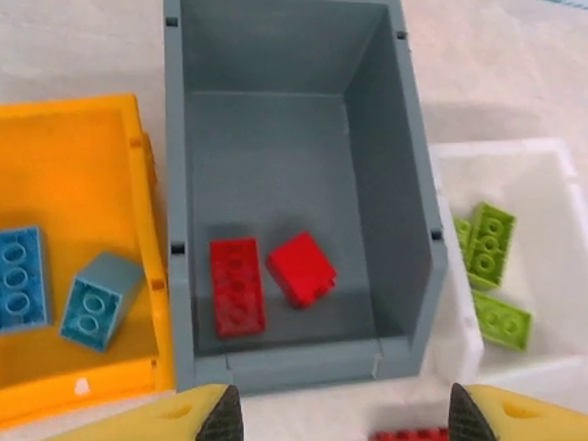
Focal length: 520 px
Operator: Tell me the sideways distance I'd have to cover to line up with the small red lego @ (301, 268).
[A] 1.1 in left
[B] 1.1 in right
Robot: A
Operator: Given the gripper's current pointing direction, how far ahead of the fingertips is the small red lego @ (301, 268)?
[A] 14.9 in
[B] 23.9 in
[C] 9.3 in
[D] 5.8 in
Robot: C
Operator: Please report the distance between the fingertips and the blue lego @ (103, 290).
[A] 16.4 in
[B] 7.1 in
[C] 10.8 in
Robot: C
Operator: Would you say the green lego @ (503, 323) is left or right of the gripper?
[A] right
[B] left
Robot: A
Operator: What about the orange-yellow container @ (60, 167), within 30 in of the jaw tips?
[A] Yes
[B] No
Robot: A
Operator: How far in the gripper's pointing direction does the green lego @ (503, 323) lie beyond the fingertips?
[A] 2.2 in
[B] 10.1 in
[C] 4.7 in
[D] 1.0 in
Robot: B
